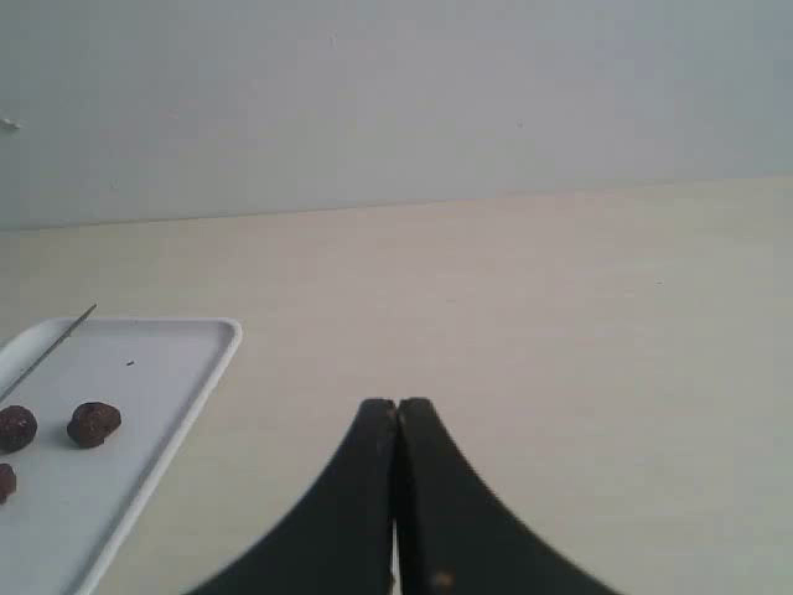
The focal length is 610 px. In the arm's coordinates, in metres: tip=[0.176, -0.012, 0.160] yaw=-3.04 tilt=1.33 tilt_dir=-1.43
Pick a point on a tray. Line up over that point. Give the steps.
Tray: pixel (172, 371)
Spot straight below the gripper: below the image
Error right in the image ≈ -0.188 m
Error up in the image ≈ 0.258 m
Image right, in the arm's axes = (cos(yaw), sin(yaw)) = (cos(-3.04), sin(-3.04)) = (-0.995, -0.101)
Image up, in the arm's axes = (-sin(yaw), cos(yaw)) = (0.101, -0.995)
Move = error right · image right + error up · image up = -0.188 · (-0.995, -0.101) + 0.258 · (0.101, -0.995) = (0.213, -0.238) m
Target = tip + move = (0.176, -0.012) + (0.213, -0.238) = (0.389, -0.250) m
Length of the move = √(0.213² + (-0.238)²) = 0.319 m
Lined up already (within 0.02 m)? 0.319 ≥ 0.02, so no
